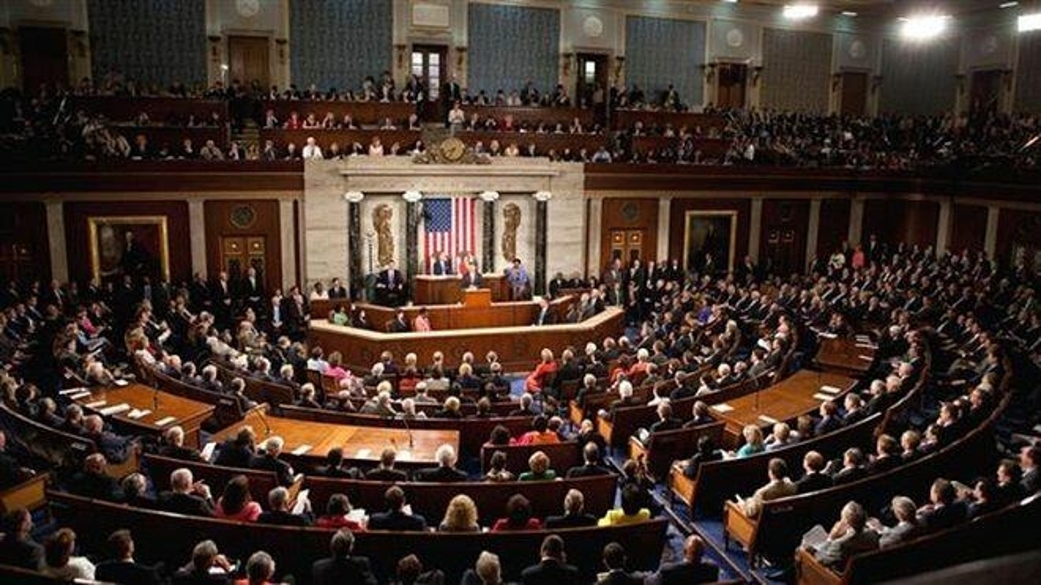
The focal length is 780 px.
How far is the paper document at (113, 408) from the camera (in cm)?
943.0
